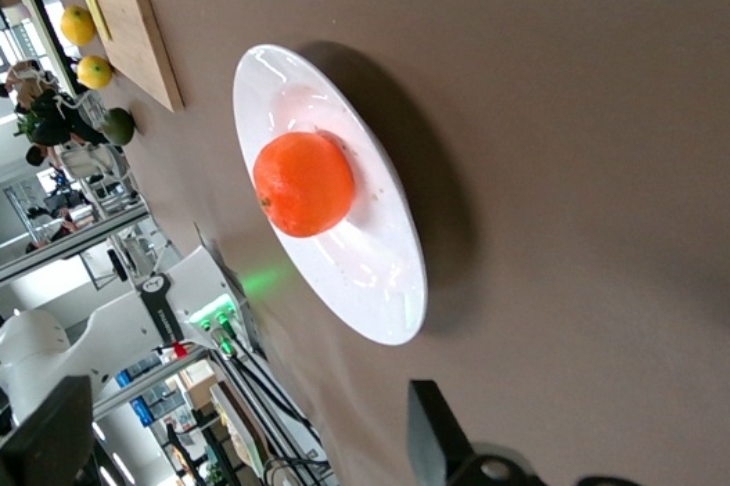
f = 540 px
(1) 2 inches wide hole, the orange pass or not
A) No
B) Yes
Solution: A)
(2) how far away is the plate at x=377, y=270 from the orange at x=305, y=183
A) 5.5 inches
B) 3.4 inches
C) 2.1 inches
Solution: B)
